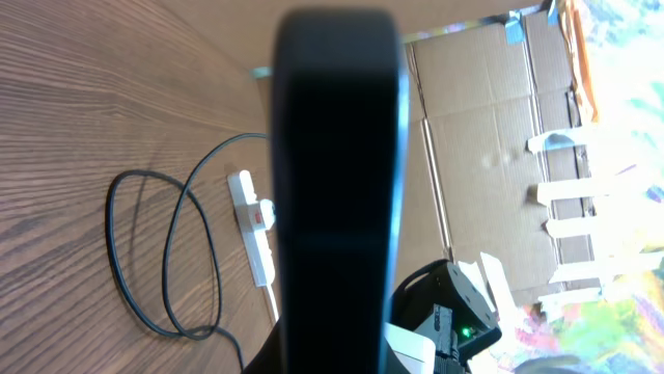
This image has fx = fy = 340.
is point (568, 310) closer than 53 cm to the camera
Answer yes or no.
no
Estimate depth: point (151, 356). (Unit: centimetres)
around 30.2 cm
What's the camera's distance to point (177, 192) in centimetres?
around 40.6 cm
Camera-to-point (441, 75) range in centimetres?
around 94.7 cm
